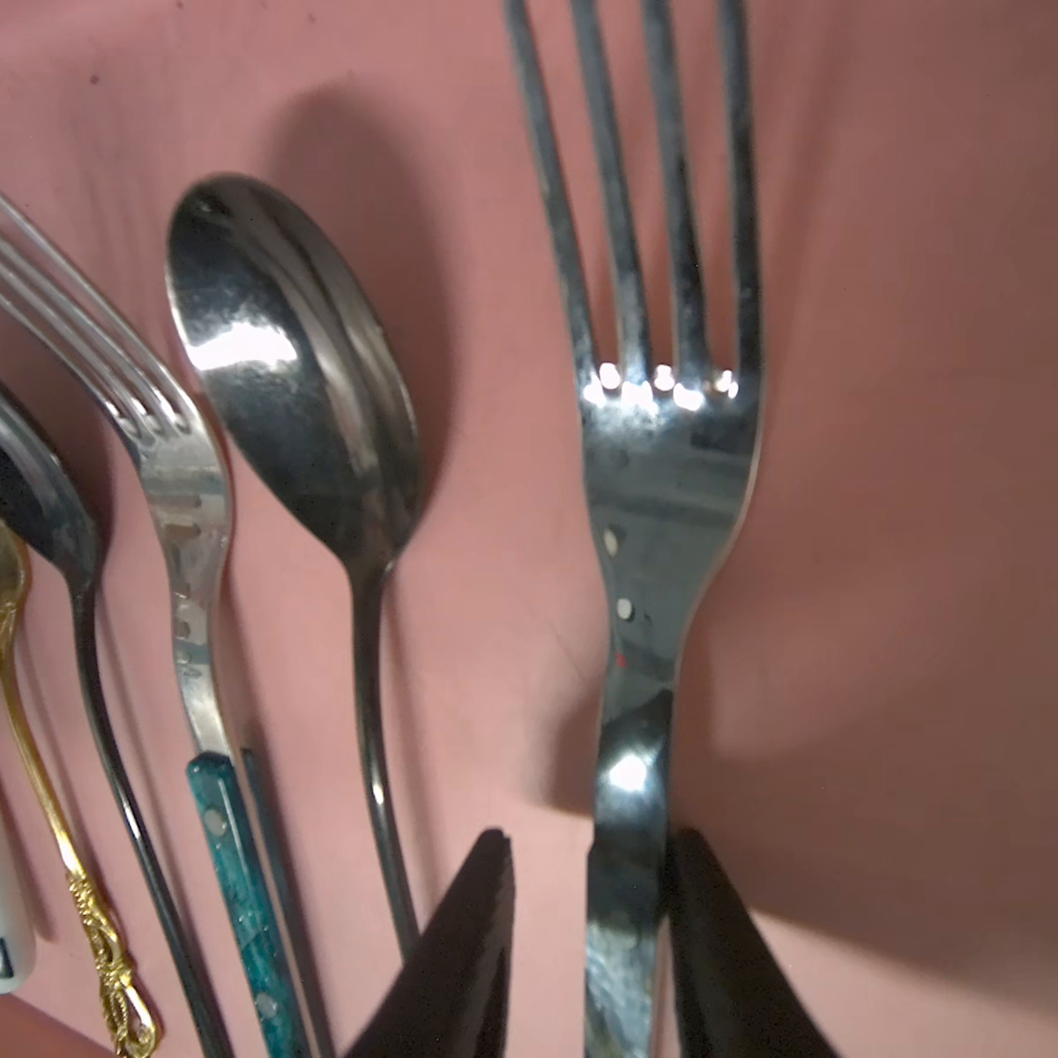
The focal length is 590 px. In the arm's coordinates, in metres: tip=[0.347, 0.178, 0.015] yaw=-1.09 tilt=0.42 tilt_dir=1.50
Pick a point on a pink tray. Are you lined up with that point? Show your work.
Pink tray: pixel (1054, 773)
Spot straight below the gripper: (590, 862)
Offset right in the image ≈ 0.059 m
Offset up in the image ≈ 0.027 m
Image right, in the arm's axes = (cos(yaw), sin(yaw)) = (cos(-1.09), sin(-1.09)) = (0.462, -0.887)
Image up, in the arm's axes = (-sin(yaw), cos(yaw)) = (0.887, 0.462)
Move = offset right · image right + offset up · image up = 0.059 · (0.462, -0.887) + 0.027 · (0.887, 0.462) = (0.051, -0.040) m
Goal = tip + move = (0.347, 0.178) + (0.051, -0.040) = (0.398, 0.138) m
Distance to move = √(0.051² + (-0.040)²) = 0.065 m
Lined up (within 0.02 m)? 0.065 ≥ 0.02, so no
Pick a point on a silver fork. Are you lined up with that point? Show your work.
Silver fork: pixel (671, 424)
Spot straight below the gripper: (590, 862)
Offset right in the image ≈ 0.011 m
Offset up in the image ≈ 0.066 m
Image right, in the arm's axes = (cos(yaw), sin(yaw)) = (cos(-1.09), sin(-1.09)) = (0.462, -0.887)
Image up, in the arm's axes = (-sin(yaw), cos(yaw)) = (0.887, 0.462)
Move = offset right · image right + offset up · image up = 0.011 · (0.462, -0.887) + 0.066 · (0.887, 0.462) = (0.064, 0.021) m
Goal = tip + move = (0.347, 0.178) + (0.064, 0.021) = (0.411, 0.199) m
Distance to move = √(0.064² + 0.021²) = 0.067 m
Lined up (within 0.02 m)? 0.067 ≥ 0.02, so no
